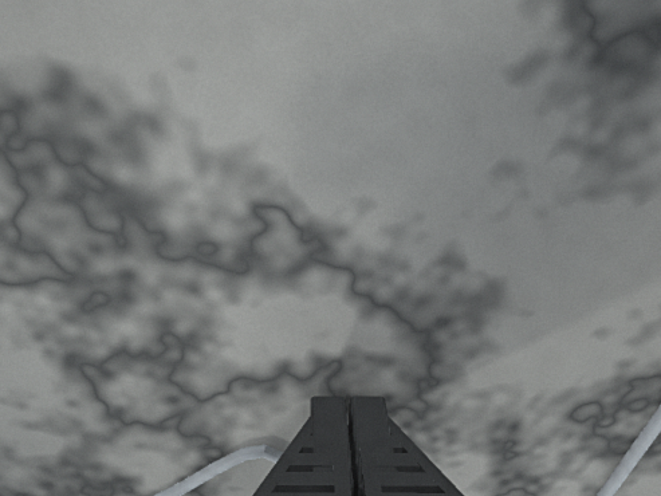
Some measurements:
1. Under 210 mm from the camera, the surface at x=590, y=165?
yes
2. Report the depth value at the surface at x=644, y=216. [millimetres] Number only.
105
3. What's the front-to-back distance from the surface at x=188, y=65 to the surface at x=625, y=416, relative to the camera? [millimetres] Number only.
50
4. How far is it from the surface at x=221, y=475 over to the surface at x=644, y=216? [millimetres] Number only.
113
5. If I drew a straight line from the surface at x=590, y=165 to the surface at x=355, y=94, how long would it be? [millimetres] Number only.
45
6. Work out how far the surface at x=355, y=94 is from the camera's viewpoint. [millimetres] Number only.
89
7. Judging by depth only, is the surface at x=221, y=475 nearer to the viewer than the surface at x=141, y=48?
no
